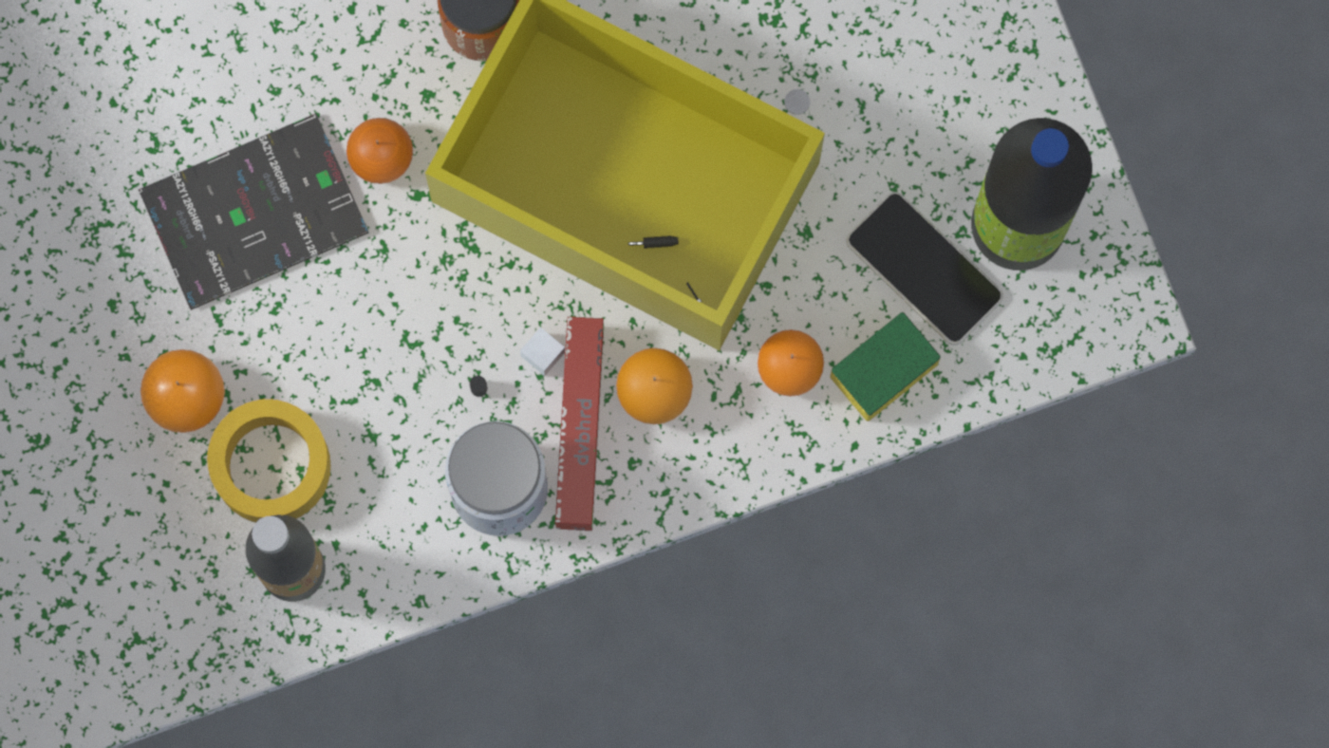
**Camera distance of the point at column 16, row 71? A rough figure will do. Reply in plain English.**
Depth: 3.8 metres.

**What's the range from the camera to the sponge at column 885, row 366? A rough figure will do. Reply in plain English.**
Estimated at 3.7 metres.

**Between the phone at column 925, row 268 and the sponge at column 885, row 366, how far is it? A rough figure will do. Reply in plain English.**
Somewhere around 0.1 metres.

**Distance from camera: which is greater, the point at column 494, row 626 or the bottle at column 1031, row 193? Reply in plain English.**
The farther one is the point at column 494, row 626.

